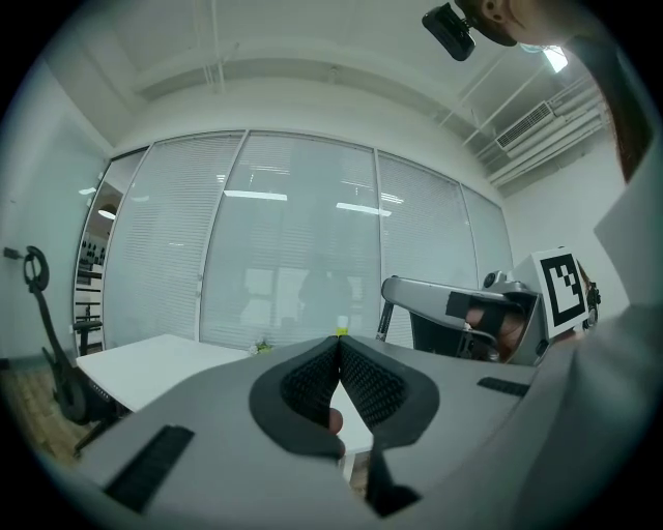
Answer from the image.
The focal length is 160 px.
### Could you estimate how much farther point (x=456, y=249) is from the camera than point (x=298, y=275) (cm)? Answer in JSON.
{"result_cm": 31}

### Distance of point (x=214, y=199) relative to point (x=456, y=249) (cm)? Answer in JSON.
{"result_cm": 191}

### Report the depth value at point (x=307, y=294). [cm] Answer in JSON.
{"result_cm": 86}

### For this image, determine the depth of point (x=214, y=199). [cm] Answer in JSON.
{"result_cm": 83}

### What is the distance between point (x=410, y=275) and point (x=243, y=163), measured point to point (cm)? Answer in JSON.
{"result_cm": 144}

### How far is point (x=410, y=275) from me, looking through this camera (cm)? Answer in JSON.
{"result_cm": 102}

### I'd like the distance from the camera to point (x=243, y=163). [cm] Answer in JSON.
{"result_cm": 92}

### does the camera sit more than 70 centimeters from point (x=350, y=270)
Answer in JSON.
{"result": true}

